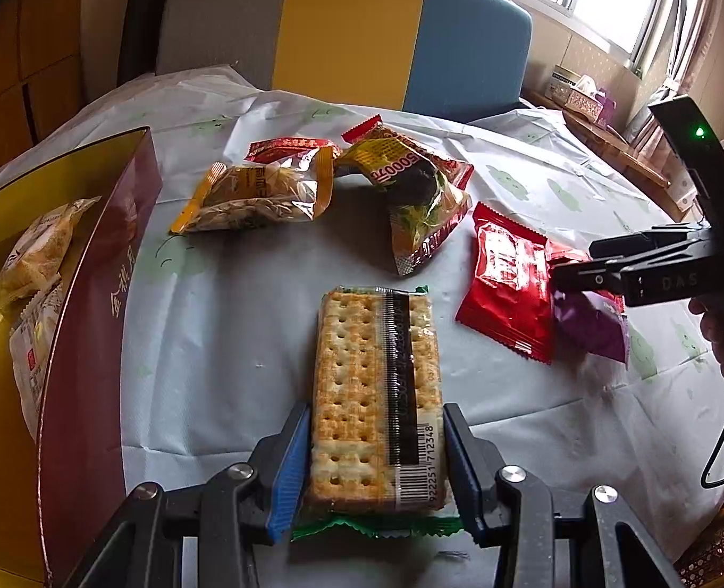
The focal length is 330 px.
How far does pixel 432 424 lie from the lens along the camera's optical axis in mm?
103

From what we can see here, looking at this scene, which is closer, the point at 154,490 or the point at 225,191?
the point at 154,490

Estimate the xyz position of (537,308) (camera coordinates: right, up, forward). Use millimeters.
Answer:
(103, -7, 172)

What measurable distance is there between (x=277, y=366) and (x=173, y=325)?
0.059 meters

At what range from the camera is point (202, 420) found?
0.377ft

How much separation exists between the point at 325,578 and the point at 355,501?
1.40 inches

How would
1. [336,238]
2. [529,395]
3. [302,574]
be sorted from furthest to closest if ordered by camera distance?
[336,238] > [529,395] > [302,574]

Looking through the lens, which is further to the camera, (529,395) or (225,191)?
(225,191)

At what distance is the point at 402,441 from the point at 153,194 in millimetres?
222

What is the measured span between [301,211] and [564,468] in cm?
19.2

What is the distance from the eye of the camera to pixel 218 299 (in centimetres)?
15.6

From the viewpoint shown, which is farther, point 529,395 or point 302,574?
point 529,395

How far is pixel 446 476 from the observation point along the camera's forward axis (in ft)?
0.299

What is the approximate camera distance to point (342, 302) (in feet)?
0.448

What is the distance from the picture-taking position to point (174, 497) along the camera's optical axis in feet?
0.210

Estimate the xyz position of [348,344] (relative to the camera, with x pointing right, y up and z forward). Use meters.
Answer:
(-0.005, -0.019, 0.124)

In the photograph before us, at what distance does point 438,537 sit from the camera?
94 mm

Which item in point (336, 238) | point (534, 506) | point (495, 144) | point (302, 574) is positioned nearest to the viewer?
point (534, 506)

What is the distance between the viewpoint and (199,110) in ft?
1.088

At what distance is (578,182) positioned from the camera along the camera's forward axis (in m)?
0.395

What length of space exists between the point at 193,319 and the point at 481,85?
1027 millimetres

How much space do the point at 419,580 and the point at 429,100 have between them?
1026 millimetres

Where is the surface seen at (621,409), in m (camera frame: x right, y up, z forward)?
(0.158, -0.066, 0.143)
